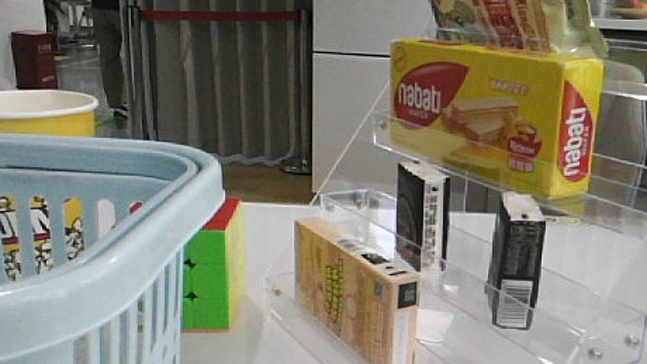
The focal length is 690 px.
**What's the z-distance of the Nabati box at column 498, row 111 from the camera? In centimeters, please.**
Approximately 48.4 cm

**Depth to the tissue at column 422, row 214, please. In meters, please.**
Approximately 0.500 m

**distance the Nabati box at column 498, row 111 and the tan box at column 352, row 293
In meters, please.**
Approximately 0.170 m

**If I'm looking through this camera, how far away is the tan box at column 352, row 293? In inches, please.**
Approximately 20.5 in

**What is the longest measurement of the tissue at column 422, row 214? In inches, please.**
Approximately 3.1 in

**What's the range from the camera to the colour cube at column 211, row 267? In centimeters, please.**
Approximately 55.6 cm

